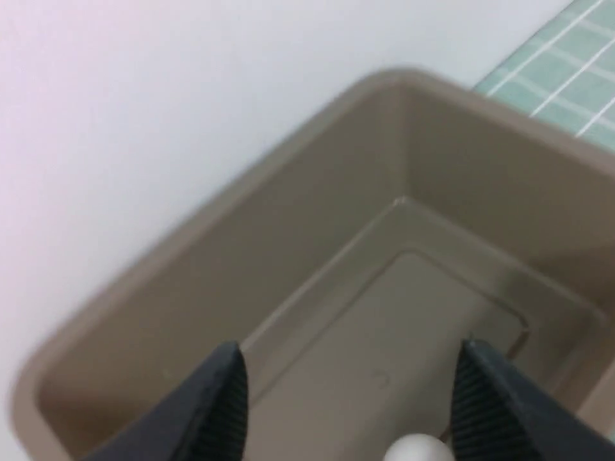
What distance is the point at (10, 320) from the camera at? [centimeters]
Roughly 28.4 centimeters
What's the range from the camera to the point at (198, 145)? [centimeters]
Roughly 30.0 centimeters
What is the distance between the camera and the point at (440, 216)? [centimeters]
Roughly 40.3 centimeters
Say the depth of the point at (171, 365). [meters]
Roughly 0.336 meters
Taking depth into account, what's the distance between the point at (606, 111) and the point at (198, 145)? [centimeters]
Roughly 32.8 centimeters
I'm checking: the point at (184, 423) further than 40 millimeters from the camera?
Yep
